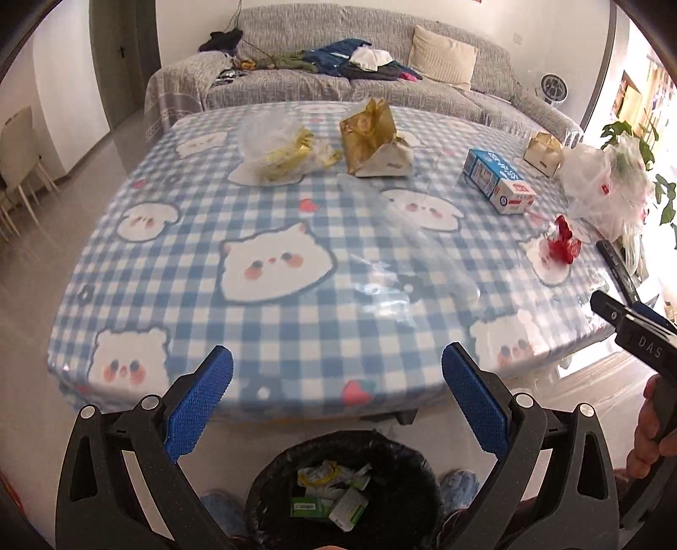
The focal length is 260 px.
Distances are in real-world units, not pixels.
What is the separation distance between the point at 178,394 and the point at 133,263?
0.730ft

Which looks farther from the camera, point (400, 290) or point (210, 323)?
point (400, 290)

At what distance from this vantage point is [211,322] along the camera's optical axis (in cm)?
18.8

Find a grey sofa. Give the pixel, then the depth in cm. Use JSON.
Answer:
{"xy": [338, 80], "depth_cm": 85.6}

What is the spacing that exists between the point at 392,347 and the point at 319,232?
0.129 metres

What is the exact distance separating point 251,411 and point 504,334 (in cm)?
22.0

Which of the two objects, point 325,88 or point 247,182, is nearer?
point 247,182

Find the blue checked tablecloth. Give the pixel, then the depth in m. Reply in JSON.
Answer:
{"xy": [271, 329], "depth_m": 0.189}

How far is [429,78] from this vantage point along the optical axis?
113.0 cm

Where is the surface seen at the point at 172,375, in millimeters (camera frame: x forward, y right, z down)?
(159, -124, 74)

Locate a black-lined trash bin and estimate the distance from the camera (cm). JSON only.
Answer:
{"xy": [342, 486], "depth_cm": 42.9}

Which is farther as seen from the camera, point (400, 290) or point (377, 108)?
point (377, 108)

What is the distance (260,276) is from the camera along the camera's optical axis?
217mm

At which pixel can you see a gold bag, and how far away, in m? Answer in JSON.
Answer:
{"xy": [370, 135], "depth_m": 0.358}

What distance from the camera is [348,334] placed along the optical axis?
192mm

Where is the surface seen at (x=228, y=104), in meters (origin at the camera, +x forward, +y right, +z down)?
(0.839, -0.448, -0.719)

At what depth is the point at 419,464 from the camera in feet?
0.939

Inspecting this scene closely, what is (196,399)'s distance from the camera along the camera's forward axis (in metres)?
0.074

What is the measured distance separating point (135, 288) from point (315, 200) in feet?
0.699

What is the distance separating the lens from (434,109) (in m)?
0.929

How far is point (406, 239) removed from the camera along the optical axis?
10.00 inches
